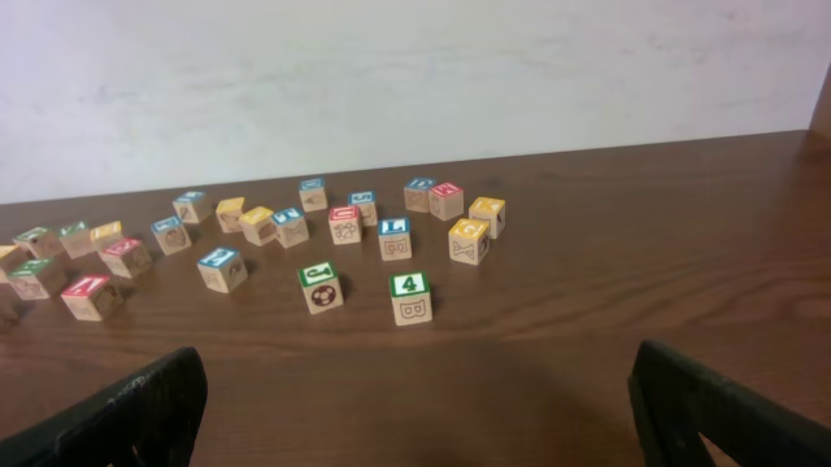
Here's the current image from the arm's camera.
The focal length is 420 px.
Is the cube at x=223, y=271 closest to the left or right edge of the photo?
Left
If the cube at x=223, y=271 were nudged slightly leftward in the image, would it get farther sideways from the green block at x=408, y=284?
Yes
